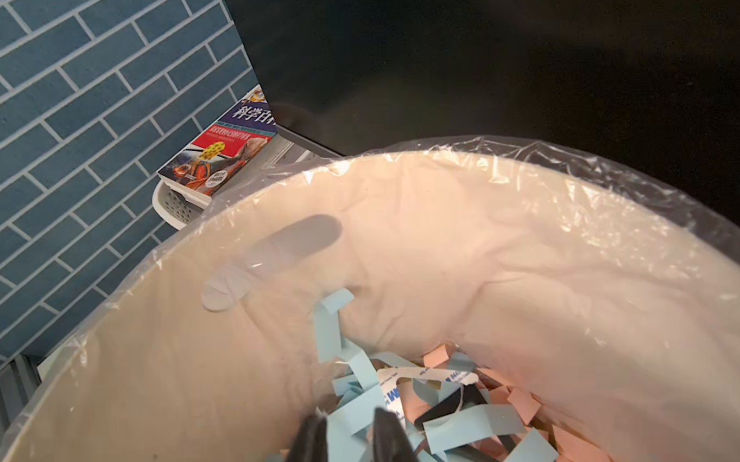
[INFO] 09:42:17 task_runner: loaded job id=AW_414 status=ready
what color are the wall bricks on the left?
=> greyish blue
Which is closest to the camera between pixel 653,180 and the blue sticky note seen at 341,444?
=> Pixel 653,180 is in front.
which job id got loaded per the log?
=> The log shows job id AW_414.
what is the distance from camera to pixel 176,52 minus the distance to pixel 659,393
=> Pixel 176,52 is 40.6 centimeters farther back.
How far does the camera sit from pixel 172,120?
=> The camera is 61.0 centimeters from pixel 172,120.
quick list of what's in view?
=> A bin with a clear plastic liner and paper scraps inside, books by a white basket, a brick-pattern wall, a dark surface and dark gripper tips at the bottom edge.
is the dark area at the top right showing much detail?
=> No, it's nearly black with almost no detail visible.
